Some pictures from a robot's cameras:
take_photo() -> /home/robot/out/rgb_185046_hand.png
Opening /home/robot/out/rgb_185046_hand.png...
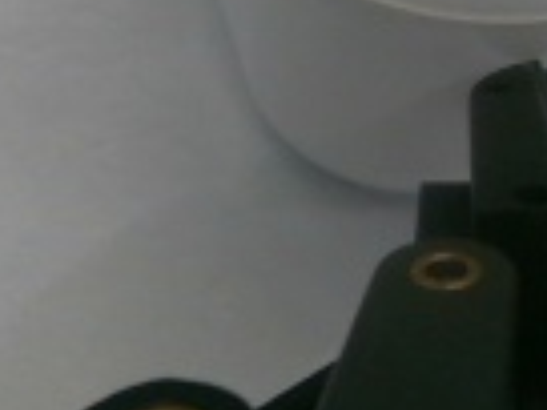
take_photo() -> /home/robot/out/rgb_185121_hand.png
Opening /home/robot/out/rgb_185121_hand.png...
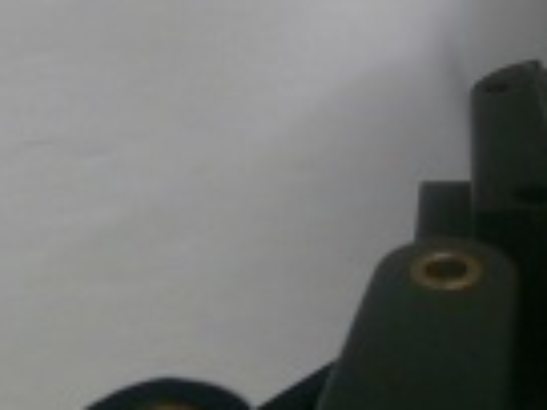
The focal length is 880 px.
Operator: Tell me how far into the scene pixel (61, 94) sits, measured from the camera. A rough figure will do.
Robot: 129 millimetres
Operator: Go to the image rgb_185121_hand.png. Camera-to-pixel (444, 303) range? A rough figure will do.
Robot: 69 millimetres
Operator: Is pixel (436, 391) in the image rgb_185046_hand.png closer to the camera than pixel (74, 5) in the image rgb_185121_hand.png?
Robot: Yes
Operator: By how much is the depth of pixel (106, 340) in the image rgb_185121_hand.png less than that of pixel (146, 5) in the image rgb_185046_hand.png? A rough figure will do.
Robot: 38 millimetres
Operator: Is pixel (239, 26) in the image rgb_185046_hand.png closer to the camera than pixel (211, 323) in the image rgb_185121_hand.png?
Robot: No
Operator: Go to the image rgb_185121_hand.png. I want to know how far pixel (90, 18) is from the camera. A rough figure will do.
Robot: 134 millimetres
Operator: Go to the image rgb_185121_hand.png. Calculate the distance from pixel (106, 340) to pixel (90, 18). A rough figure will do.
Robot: 47 millimetres
